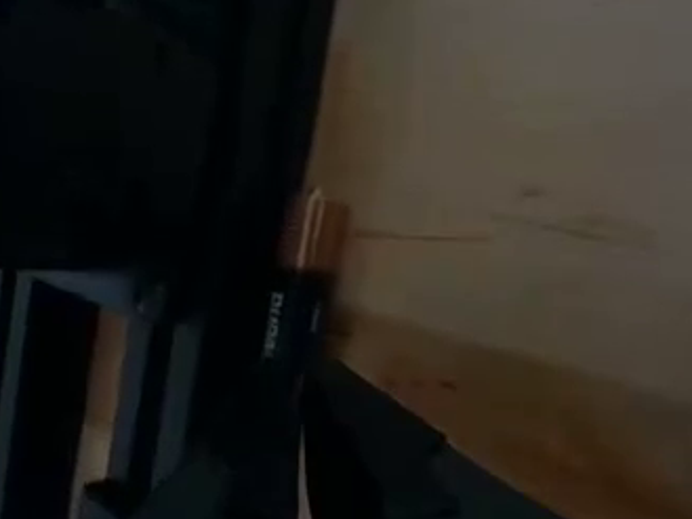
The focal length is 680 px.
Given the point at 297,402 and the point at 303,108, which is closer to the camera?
the point at 297,402

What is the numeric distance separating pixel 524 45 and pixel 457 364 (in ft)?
0.153

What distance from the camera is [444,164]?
0.107m

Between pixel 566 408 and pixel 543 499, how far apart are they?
0.013 m

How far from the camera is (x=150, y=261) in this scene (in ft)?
0.383

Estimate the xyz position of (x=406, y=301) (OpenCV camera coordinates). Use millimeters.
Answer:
(9, 7, 110)

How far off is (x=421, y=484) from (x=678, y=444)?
40 mm

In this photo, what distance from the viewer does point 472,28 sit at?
0.105 meters

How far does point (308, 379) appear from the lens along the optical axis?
97mm

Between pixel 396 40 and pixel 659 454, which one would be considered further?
pixel 396 40

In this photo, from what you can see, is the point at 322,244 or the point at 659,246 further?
the point at 322,244

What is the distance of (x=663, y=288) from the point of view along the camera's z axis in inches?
3.63

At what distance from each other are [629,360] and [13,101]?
0.271ft

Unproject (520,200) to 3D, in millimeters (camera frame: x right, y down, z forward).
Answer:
(24, -8, 101)

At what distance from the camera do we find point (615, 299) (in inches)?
3.73

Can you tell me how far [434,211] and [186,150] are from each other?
3.9 cm

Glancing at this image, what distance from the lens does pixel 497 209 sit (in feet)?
0.338

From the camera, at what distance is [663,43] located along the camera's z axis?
0.304ft

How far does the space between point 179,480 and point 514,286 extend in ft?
0.185

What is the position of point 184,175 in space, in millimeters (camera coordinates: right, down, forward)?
(-24, -13, 101)

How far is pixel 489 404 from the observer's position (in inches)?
4.04
